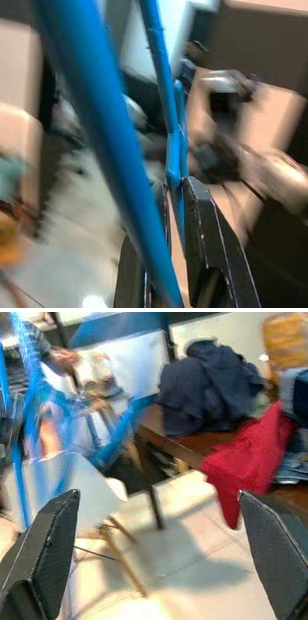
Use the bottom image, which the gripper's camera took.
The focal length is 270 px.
Question: So is the spot at pixel x=221, y=385 further from the camera than 60 centimeters, would you say?
A) No
B) Yes
Answer: B)

Question: Need depth of the spot at pixel x=126, y=595 from the camera.
A) 561.7 centimeters
B) 204.9 centimeters
C) 339.3 centimeters
D) 123.8 centimeters
Answer: D)

Question: In this picture, how far from the camera is the spot at pixel x=34, y=523?
A) 8.1 centimeters
B) 4.7 centimeters
Answer: A)

Question: The spot at pixel x=128, y=593 vs the spot at pixel x=116, y=498: is the first one nearer the camera?
A) No
B) Yes
Answer: A)

